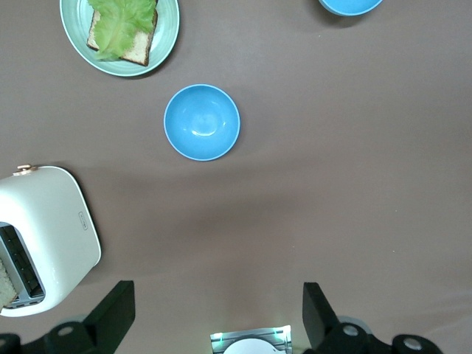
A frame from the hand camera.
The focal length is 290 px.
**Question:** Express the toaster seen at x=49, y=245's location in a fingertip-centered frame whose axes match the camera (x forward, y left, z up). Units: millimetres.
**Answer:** (298, 298, -44)

